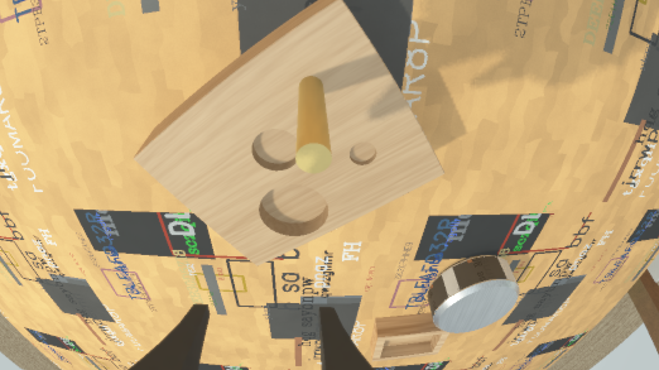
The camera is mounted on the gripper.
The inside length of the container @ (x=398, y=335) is 6.1 centimeters.
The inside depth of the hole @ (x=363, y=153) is 0.3 centimeters.
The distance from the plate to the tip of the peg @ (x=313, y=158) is 5.8 centimeters.
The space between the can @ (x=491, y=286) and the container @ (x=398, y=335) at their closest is 0.8 centimeters.
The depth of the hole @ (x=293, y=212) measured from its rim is 1.1 centimeters.
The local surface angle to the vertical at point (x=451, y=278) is 0 degrees.
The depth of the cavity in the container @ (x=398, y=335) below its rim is 1.5 centimeters.
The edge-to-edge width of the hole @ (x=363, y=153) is 1.4 centimeters.
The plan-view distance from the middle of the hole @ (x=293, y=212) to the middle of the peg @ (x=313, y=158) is 7.4 centimeters.
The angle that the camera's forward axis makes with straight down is 38 degrees.
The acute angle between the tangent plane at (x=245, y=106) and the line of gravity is 90 degrees.
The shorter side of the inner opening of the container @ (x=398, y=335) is 4.6 centimeters.
